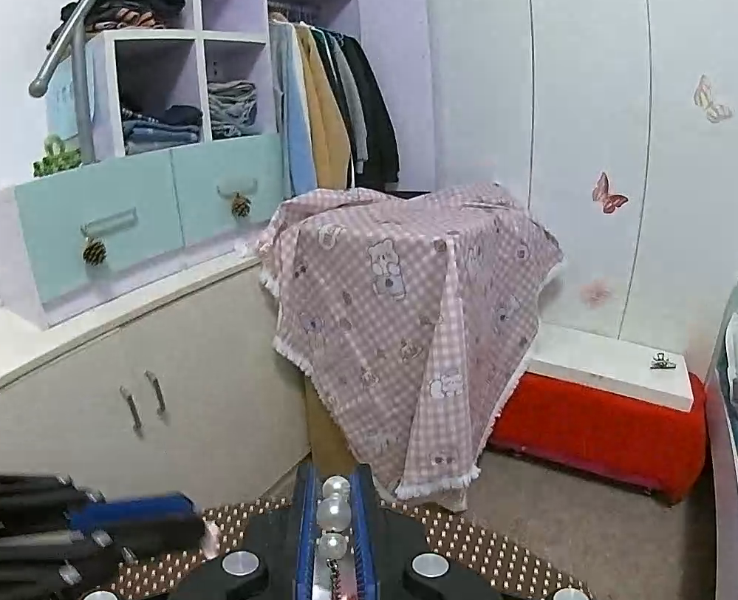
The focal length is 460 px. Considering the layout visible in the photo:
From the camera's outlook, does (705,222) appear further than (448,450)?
Yes

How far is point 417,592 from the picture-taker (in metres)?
0.067

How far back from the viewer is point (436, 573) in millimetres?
69

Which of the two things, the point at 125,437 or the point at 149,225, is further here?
the point at 149,225

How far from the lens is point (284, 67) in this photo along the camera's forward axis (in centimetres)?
115.0

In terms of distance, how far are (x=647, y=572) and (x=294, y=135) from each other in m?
1.575

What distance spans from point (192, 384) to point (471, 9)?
1457 millimetres

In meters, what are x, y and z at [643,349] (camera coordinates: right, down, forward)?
(0.949, 0.135, 1.367)

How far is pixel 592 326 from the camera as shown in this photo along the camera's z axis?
1493 millimetres

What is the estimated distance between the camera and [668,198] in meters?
1.219

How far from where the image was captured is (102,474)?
751mm

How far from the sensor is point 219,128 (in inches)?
41.74

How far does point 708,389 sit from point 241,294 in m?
1.508

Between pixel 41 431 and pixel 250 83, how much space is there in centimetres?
100.5

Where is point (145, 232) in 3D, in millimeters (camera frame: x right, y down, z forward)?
(-474, -158, 896)

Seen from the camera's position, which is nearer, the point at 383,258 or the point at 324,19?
the point at 383,258

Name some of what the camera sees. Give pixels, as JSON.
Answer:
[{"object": "wardrobe shelf", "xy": [214, 75]}, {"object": "pearl-and-chain necklace", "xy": [335, 513]}]

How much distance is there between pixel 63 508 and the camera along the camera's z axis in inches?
6.21
